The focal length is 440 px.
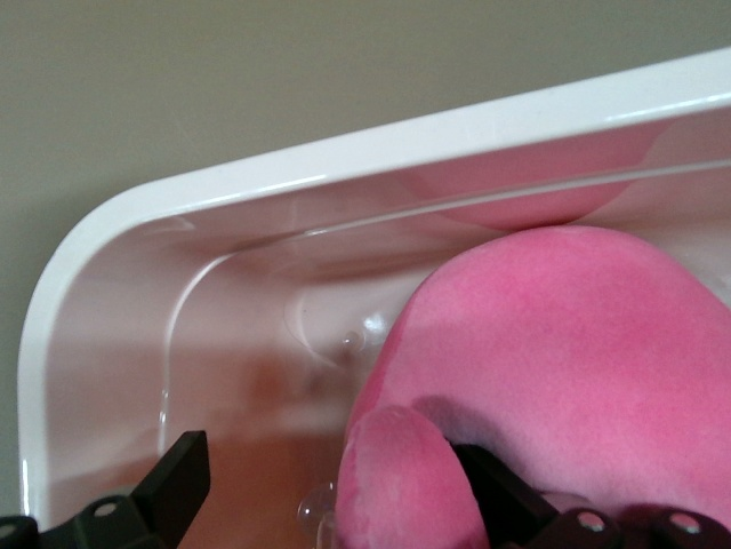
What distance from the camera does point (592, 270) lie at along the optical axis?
14.4 centimetres

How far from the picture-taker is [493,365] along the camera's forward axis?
5.58 inches

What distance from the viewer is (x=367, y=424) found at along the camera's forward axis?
0.419 feet

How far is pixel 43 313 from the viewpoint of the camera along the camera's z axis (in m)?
0.135

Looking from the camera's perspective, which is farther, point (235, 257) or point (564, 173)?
point (235, 257)

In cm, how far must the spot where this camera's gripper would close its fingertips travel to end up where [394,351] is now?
4.1

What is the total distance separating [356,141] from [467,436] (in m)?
0.095

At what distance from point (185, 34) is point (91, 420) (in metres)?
0.268

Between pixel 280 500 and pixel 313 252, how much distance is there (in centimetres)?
14.2

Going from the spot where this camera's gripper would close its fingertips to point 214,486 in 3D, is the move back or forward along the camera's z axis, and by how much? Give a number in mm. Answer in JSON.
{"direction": "forward", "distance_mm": 33}

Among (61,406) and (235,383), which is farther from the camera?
(235,383)

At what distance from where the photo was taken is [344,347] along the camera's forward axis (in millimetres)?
252

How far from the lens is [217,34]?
11.67 inches

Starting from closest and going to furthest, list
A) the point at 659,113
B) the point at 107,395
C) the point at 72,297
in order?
the point at 659,113, the point at 72,297, the point at 107,395

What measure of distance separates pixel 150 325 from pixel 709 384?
0.187 metres

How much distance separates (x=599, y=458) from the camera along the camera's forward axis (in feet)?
0.412

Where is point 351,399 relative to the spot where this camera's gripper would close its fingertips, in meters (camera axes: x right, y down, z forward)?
(0.001, 0.010, 0.085)

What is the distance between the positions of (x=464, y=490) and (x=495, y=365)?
0.043 meters

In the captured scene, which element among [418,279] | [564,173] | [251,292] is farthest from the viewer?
[418,279]

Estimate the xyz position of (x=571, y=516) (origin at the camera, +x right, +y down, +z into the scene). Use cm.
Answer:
(4.6, 5.4, 9.9)

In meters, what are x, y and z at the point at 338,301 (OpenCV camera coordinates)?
(-0.017, 0.014, 0.252)

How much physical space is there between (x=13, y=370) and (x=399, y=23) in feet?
1.207

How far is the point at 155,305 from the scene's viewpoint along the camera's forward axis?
166 mm

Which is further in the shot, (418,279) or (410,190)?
(418,279)

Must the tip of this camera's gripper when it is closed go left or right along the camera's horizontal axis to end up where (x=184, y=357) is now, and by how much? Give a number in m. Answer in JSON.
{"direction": "left", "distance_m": 0.067}

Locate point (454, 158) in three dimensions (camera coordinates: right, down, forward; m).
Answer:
(0.019, -0.026, 0.098)

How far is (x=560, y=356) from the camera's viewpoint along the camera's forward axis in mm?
137
